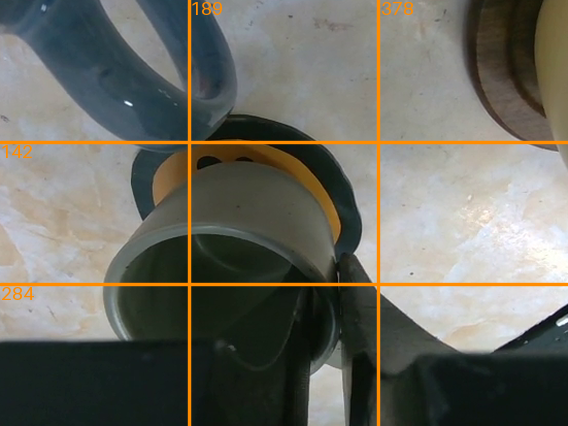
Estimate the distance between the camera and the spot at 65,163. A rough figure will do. I'd estimate 170 millimetres.
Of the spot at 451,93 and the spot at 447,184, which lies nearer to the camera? The spot at 451,93 is closest.
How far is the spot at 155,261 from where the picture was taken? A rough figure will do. 147 millimetres or so.
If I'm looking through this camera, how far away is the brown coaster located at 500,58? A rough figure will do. It's 125 millimetres away.
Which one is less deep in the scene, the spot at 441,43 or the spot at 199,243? The closer one is the spot at 441,43.
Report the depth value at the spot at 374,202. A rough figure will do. The depth is 171 millimetres.
